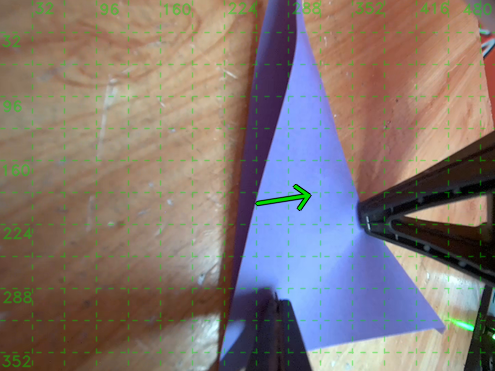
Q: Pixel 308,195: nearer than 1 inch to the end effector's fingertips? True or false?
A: false
